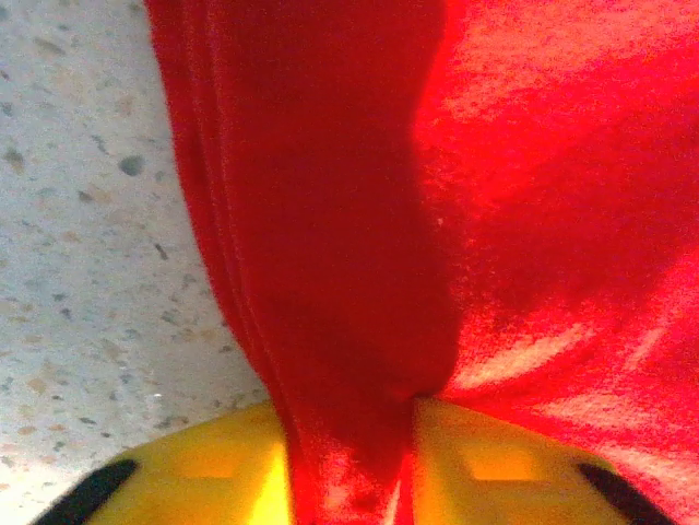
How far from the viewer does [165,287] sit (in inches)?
2.92

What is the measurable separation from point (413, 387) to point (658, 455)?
0.236 feet

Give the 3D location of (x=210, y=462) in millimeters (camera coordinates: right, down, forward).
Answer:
(-24, 34, 72)

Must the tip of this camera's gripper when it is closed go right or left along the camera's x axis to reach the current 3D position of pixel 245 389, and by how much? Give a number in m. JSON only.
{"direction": "left", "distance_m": 0.023}

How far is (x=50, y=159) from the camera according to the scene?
0.062 metres

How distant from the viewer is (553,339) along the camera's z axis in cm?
8.4

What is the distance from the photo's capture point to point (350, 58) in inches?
2.37

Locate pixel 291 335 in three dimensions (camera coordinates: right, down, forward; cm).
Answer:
(-1.0, 1.3, 7.3)

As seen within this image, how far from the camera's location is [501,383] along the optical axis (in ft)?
0.283

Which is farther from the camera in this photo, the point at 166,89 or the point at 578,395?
the point at 578,395

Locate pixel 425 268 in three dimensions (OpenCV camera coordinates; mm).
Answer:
(13, 1, 75)

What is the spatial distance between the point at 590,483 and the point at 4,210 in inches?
3.68

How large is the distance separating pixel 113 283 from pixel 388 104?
54mm

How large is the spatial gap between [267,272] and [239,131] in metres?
0.022

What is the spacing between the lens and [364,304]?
0.246 feet

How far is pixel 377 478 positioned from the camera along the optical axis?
8.8cm

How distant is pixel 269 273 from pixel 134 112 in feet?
0.103

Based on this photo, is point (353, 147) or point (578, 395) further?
point (578, 395)

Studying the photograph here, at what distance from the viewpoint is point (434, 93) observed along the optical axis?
0.065 metres

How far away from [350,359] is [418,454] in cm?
2.2

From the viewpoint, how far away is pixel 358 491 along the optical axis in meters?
0.088

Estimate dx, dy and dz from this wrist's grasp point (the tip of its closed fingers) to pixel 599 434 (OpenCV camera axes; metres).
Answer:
(0.058, 0.007, 0.007)

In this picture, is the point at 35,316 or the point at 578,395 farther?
the point at 578,395

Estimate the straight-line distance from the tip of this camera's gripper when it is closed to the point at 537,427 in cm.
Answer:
4.1
